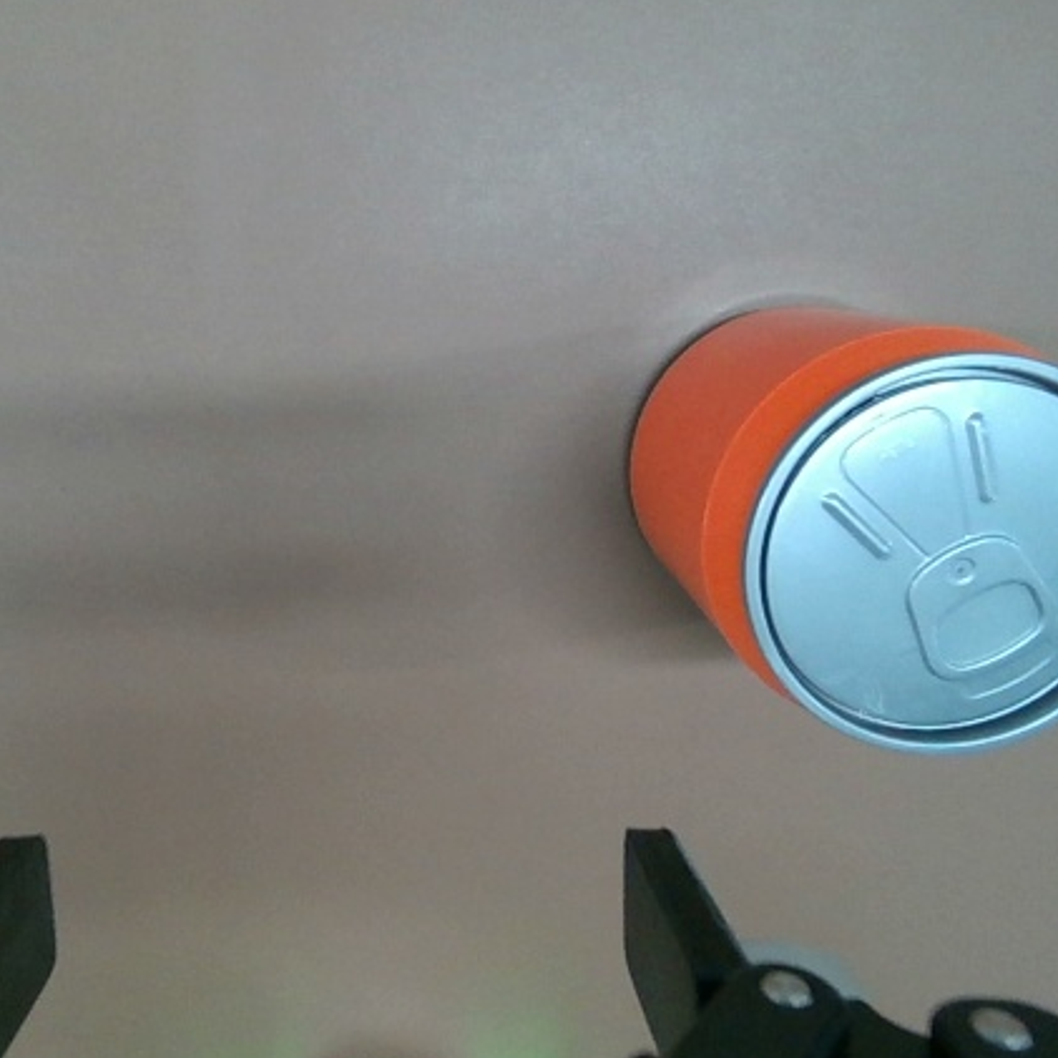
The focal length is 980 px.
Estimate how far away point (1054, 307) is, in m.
0.55
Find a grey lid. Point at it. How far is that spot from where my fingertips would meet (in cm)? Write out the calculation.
Where the fingertips would meet: at (339, 845), depth ≈ 16.4 cm
Grey lid: at (963, 531), depth ≈ 37.8 cm
Forward = object depth - fingertip depth = 37.8 - 16.4 = 21.4 cm
Right of the fingertips ≈ 23.0 cm
Down from the fingertips ≈ -4.4 cm
Total distance = sqrt(forward^2 + right^2 + down^2) = sqrt(21.4^2 + 23.0^2 + (-4.4)^2) = 31.7 cm
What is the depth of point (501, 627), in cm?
61.3
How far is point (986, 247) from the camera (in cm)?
54.6
